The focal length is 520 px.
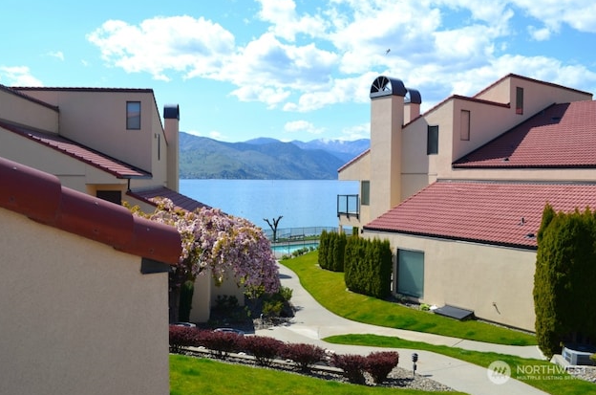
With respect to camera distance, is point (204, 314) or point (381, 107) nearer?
point (204, 314)

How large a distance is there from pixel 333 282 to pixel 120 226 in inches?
1023

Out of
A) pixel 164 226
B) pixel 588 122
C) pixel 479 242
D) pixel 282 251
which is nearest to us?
pixel 164 226

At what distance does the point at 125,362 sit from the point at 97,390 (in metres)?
0.36

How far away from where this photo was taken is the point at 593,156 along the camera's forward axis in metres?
23.5

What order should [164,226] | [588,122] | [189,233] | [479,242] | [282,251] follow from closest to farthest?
[164,226]
[189,233]
[479,242]
[588,122]
[282,251]

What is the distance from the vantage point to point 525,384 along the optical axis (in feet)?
43.2

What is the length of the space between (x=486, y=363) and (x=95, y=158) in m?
20.1

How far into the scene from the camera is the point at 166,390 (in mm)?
5684

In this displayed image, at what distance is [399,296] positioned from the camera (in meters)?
25.2

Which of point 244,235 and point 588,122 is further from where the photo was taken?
point 588,122

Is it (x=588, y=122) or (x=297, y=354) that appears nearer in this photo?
(x=297, y=354)

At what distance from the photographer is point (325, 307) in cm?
2646

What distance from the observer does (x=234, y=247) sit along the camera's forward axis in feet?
60.0

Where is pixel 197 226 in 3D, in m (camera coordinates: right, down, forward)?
(-3.61, 1.03, 18.60)

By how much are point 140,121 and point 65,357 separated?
1006 inches

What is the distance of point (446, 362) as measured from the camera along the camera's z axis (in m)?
15.5

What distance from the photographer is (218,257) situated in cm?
1803

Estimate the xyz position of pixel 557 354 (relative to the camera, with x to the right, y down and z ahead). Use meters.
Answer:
(8.11, 4.90, 16.21)

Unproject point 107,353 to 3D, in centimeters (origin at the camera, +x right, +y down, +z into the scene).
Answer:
(-193, 157, 525)

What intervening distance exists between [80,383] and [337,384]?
853 cm

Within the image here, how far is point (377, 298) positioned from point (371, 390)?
13274mm

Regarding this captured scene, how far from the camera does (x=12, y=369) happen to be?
4.69 metres
